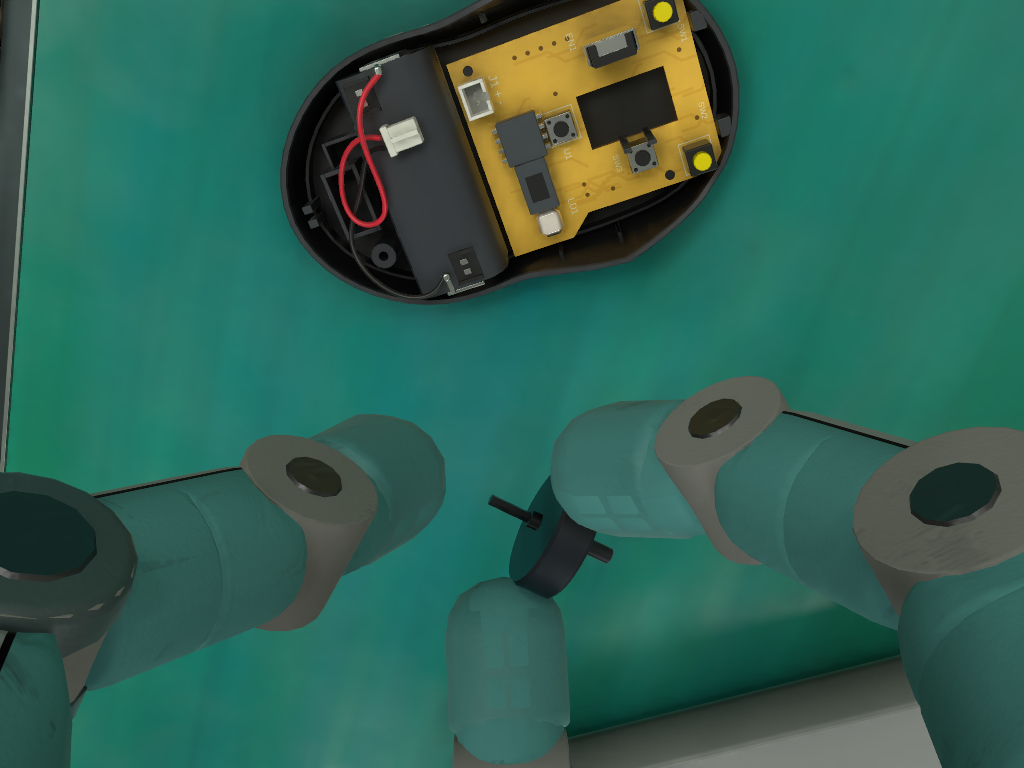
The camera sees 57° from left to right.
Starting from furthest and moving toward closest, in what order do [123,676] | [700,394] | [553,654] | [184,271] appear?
[184,271]
[553,654]
[700,394]
[123,676]

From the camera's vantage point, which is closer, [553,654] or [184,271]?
[553,654]

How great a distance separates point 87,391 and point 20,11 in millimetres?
93

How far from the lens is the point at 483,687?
0.16 m

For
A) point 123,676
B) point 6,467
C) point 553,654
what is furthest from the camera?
point 6,467

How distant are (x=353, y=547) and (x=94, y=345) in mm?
145

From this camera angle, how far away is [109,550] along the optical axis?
0.10 metres

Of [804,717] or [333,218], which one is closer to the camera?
[333,218]

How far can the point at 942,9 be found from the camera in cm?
20.3

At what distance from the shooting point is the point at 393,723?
0.953 ft

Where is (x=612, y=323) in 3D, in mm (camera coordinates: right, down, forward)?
(25, -15, 235)

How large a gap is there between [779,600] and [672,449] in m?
0.15

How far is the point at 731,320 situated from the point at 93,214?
0.520 ft

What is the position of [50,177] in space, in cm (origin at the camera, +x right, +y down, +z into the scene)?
(-11.0, -4.9, 22.4)

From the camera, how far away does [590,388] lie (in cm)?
24.2

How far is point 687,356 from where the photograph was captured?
23.8 centimetres

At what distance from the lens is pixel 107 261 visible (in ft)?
0.76

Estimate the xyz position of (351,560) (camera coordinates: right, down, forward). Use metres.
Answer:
(-0.023, 0.026, 0.136)

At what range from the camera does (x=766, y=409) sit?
12.8 cm

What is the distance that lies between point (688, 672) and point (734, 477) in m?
0.17

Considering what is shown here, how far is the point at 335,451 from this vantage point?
0.451ft

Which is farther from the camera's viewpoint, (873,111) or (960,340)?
(960,340)

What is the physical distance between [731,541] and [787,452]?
0.02m
